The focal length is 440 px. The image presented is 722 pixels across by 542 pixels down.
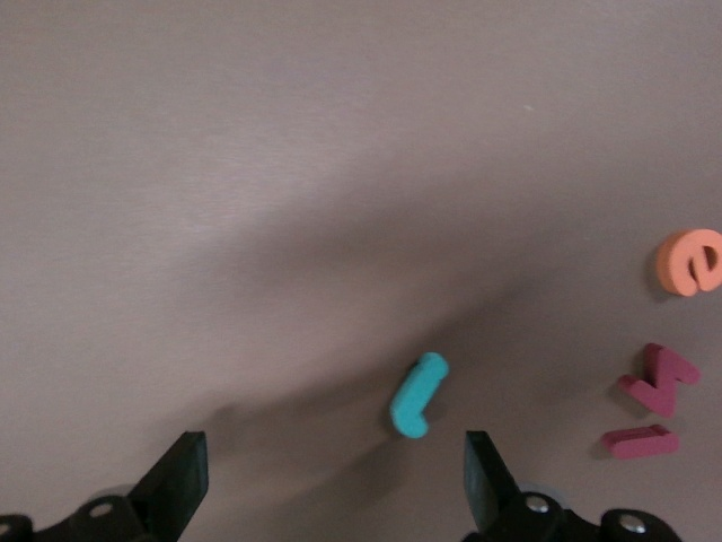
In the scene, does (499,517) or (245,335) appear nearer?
(499,517)

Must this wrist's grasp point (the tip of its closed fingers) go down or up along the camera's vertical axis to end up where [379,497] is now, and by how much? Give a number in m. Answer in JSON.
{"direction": "down", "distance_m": 0.029}

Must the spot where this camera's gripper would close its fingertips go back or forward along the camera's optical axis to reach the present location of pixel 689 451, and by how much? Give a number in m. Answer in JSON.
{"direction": "forward", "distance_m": 0.023}

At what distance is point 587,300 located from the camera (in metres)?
0.175

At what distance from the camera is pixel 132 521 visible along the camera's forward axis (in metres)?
0.099

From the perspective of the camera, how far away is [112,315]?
164 millimetres

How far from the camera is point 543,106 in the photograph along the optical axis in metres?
0.164

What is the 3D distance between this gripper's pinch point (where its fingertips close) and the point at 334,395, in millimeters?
17

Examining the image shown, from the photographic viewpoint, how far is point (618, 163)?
6.62 inches

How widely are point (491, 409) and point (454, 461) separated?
2.7 cm

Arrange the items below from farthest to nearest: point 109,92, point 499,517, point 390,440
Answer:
1. point 390,440
2. point 109,92
3. point 499,517

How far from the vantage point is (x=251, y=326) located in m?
0.167

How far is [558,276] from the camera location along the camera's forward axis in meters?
0.173

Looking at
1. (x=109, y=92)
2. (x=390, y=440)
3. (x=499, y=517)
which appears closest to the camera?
(x=499, y=517)

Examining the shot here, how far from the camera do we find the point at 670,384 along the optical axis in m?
0.174

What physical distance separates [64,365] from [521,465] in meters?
0.186

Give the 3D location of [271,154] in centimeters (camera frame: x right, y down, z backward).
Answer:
(-3.4, -4.5, -16.0)

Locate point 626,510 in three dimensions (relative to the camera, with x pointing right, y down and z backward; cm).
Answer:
(6.1, 5.4, -10.0)

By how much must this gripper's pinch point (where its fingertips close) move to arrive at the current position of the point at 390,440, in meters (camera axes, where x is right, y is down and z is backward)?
(0.021, 0.005, -0.013)

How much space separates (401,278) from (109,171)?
0.114 m

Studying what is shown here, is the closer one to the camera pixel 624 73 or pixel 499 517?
pixel 499 517

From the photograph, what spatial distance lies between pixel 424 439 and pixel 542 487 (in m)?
0.056

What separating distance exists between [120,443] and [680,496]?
0.776 feet

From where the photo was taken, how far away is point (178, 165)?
0.158 metres

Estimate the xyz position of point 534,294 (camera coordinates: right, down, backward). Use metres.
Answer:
(0.067, 0.007, -0.173)

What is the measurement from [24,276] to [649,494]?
26.8 cm
